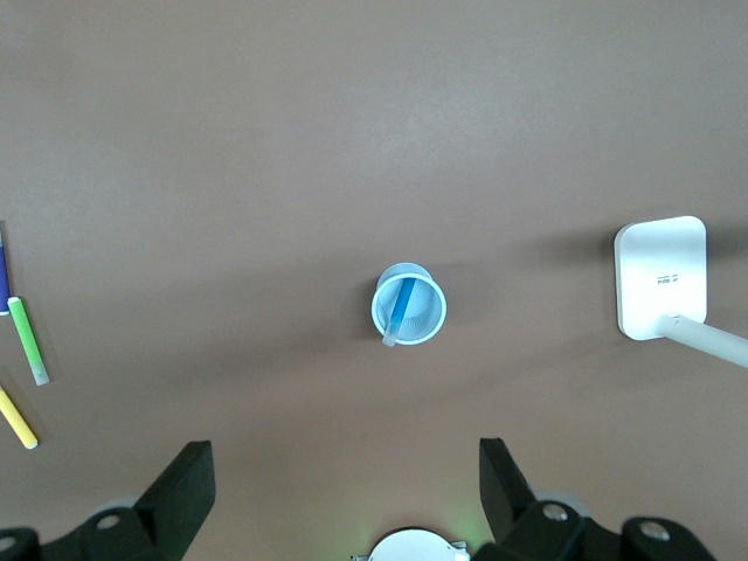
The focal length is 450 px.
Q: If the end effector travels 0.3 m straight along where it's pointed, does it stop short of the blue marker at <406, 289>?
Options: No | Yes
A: Yes
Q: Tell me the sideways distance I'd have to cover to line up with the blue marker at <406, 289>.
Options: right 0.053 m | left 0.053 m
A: right 0.053 m
